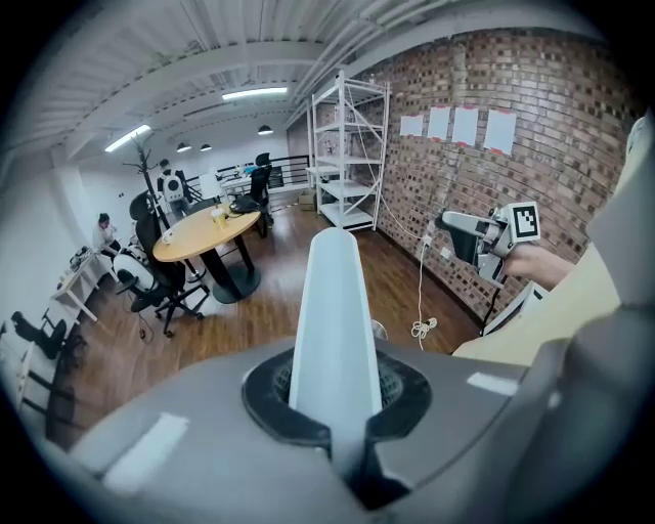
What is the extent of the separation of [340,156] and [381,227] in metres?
1.144

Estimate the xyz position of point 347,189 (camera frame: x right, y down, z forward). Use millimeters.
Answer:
(246, -923, 2027)

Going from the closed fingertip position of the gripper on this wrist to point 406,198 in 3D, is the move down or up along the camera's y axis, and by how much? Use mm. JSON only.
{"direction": "up", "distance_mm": 719}

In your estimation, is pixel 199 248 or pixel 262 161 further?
pixel 262 161

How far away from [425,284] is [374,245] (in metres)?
0.830

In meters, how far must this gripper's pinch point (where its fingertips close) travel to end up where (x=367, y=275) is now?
1.557

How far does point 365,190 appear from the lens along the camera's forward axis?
2017mm

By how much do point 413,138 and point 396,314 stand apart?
5.655 ft

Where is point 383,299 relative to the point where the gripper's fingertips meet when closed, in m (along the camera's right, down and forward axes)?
(0.493, 0.348, 1.262)

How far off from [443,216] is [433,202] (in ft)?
4.623

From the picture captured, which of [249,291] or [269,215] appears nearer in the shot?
[249,291]

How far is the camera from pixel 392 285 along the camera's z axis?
1.502 metres

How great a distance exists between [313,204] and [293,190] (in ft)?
6.056

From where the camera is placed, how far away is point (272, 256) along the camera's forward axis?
1.889m

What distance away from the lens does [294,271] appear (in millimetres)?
1671

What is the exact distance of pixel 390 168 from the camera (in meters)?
1.670

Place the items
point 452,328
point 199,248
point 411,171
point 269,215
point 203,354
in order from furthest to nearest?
point 269,215, point 411,171, point 452,328, point 203,354, point 199,248

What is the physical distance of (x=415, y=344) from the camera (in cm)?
101.6

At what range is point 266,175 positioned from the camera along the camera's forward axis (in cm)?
209.1

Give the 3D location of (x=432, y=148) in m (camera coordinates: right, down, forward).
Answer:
(0.943, -0.990, 1.090)

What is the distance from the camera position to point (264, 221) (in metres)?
1.286

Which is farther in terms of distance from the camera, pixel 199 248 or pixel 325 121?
pixel 325 121

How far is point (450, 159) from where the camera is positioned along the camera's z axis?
3.197ft

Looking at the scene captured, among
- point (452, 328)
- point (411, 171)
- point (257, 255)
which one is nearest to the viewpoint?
point (452, 328)

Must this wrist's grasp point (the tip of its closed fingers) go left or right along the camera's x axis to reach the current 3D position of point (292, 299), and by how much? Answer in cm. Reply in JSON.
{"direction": "left", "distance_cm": 35.7}

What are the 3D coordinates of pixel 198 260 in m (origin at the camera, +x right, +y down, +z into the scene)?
(-1.900, 0.058, 1.834)

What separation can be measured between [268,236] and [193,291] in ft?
4.173
